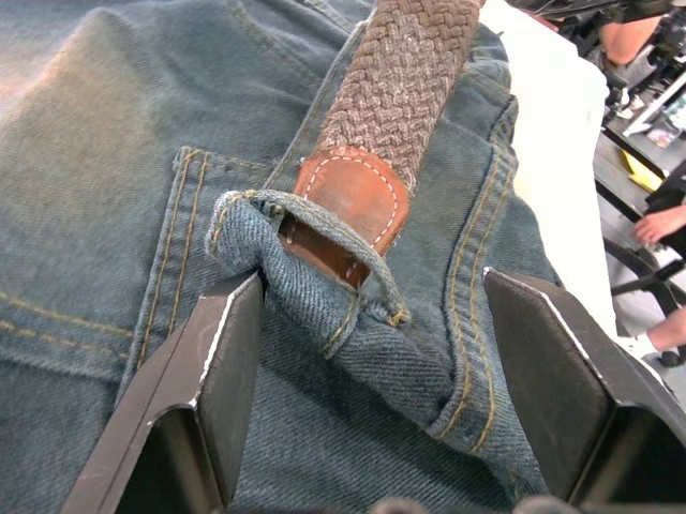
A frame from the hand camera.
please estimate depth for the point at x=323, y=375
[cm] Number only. 11.6
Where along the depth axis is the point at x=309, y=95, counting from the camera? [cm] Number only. 20.6
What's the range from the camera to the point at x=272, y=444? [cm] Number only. 10.5
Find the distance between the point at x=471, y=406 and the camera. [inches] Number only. 4.3
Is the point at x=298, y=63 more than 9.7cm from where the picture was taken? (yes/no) Yes
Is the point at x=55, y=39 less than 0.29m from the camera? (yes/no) Yes
